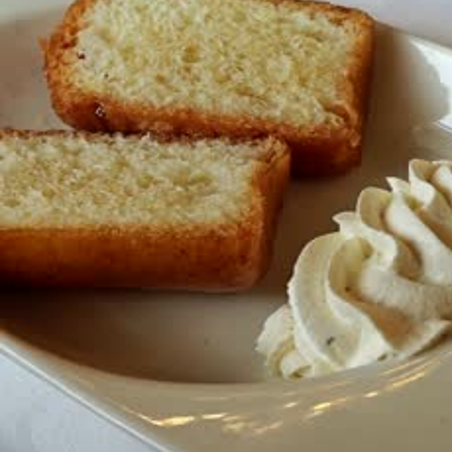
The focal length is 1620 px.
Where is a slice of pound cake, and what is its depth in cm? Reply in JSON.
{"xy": [215, 63], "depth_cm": 47.5}
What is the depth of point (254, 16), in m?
0.494
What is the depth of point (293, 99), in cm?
46.3
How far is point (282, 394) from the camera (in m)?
0.355
